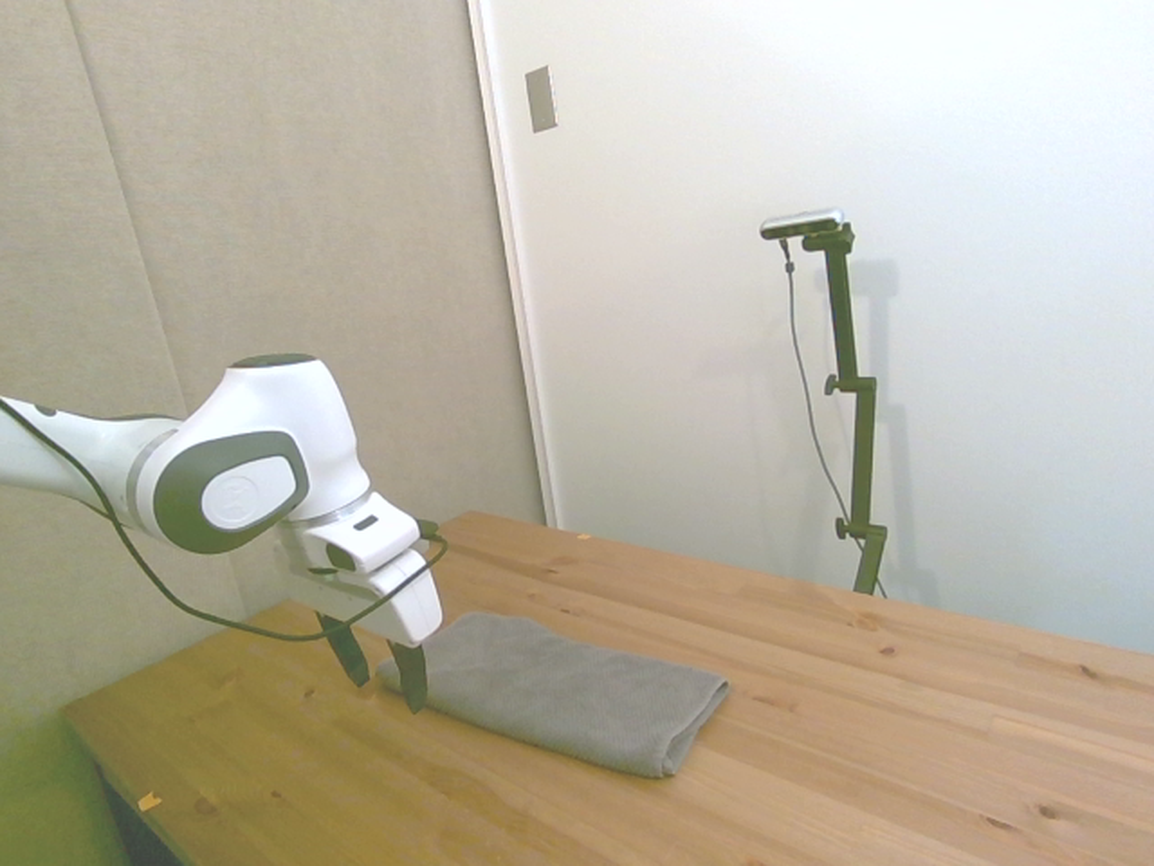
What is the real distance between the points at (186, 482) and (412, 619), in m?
0.207
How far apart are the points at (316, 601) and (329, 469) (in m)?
0.165
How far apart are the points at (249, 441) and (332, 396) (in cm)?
8.4
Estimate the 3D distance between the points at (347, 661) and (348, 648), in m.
0.013
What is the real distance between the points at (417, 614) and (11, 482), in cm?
31.1
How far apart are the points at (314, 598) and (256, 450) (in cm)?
21.3
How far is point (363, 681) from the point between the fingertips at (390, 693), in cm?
4.1
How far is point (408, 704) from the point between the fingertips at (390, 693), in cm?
4.8
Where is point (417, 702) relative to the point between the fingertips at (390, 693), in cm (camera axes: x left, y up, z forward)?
-3.5, 0.4, -3.5
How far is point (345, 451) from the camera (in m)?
0.606
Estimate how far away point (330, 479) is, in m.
0.600
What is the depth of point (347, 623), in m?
0.715
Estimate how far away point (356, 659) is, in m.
0.726
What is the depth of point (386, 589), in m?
0.588
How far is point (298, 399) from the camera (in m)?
0.572
